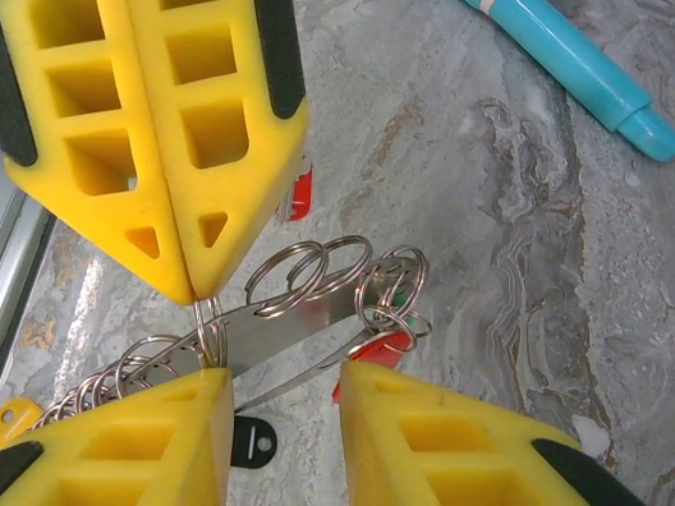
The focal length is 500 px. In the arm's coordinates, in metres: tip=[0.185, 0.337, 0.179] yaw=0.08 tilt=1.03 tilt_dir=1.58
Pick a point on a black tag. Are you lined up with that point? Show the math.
Black tag: pixel (256, 438)
Going straight down, the gripper lands at: (247, 471)
Error right in the image ~ 0.004 m
Error up in the image ~ 0.014 m
Image right, in the arm's axes = (cos(yaw), sin(yaw)) = (cos(0.08), sin(0.08)) = (0.997, 0.080)
Image up, in the arm's axes = (-sin(yaw), cos(yaw)) = (-0.080, 0.997)
Move = error right * image right + error up * image up = 0.004 * (0.997, 0.080) + 0.014 * (-0.080, 0.997) = (0.003, 0.014) m
New position = tip + move = (0.185, 0.337) + (0.003, 0.014) = (0.188, 0.351) m
Length of the move = sqrt(0.003**2 + 0.014**2) = 0.014 m
Lined up (within 0.02 m)? 0.014 < 0.02, so yes
